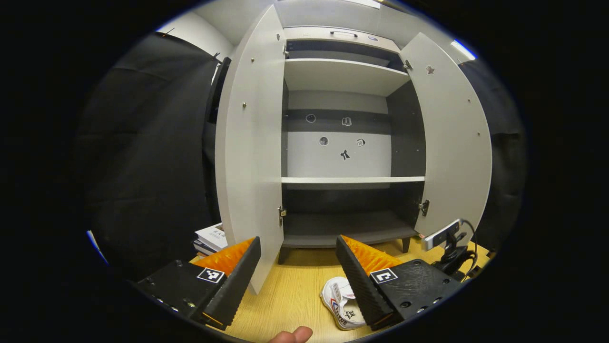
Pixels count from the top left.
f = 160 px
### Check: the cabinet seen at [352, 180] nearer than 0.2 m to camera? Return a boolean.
False

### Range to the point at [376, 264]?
Estimated at 0.085 m.

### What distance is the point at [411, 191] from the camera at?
Roughly 0.453 m.

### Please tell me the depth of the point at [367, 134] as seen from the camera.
Around 0.625 m.

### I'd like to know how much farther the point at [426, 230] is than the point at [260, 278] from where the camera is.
Close to 0.128 m.

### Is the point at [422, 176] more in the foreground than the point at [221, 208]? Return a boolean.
False

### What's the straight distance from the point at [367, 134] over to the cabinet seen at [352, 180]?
Around 0.370 m, point to point.

